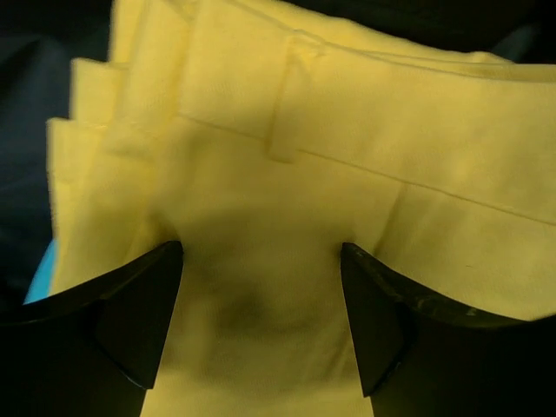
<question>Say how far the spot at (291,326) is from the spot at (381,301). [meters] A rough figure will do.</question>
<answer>approximately 0.07 m</answer>
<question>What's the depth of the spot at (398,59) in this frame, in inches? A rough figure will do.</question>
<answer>approximately 5 in</answer>
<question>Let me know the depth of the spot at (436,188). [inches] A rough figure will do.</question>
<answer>approximately 5 in</answer>
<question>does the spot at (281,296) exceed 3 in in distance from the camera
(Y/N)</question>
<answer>Y</answer>
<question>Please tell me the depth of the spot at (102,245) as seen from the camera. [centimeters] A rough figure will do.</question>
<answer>approximately 14 cm</answer>
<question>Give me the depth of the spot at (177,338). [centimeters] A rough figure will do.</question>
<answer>approximately 15 cm</answer>
